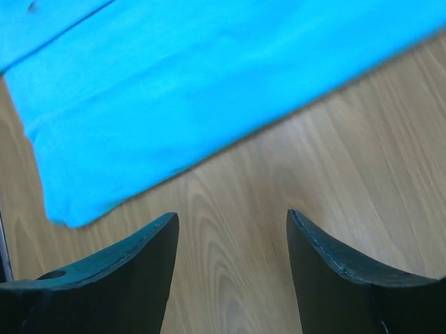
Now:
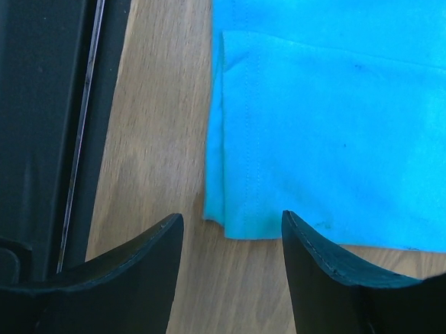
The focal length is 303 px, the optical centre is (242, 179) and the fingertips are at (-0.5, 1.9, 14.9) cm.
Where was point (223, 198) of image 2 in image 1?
[56, 205]
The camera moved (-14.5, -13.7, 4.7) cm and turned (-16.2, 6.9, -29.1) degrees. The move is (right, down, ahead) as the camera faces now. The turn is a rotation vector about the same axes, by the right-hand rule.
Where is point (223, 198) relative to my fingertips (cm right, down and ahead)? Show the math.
In image 1: (56, 205)
Lens distortion: small
Without the rotation = (56, 205) rotated by (16.2, -6.9, 29.1) degrees = (24, 0)
Parallax in x = 24 - 223 = -199 px
Pixels from centre = 24 - 242 = -218 px
Depth = (focal length * move right - pixels from centre * move ahead) / parallax = (303 * (-14.5) - (-218) * 4.7) / (-199) = (-4393.5 - (-1024.6)) / (-199) = -3368.9 / (-199) = 16.9 cm
Right of the camera = (x - centre x) * depth / focal length = (223 - 242) * 16.9 / 303 = -1.1 cm
Down from the camera = (y - centre y) * depth / focal length = (198 - 179) * 16.9 / 303 = 1.1 cm
Offset = (right, down, depth) - fingertips = (-1.1, 1.1, 16.9) - (-0.5, 1.9, 14.9) = (-0.6, -0.8, 2.0) cm
Between the fingers? no
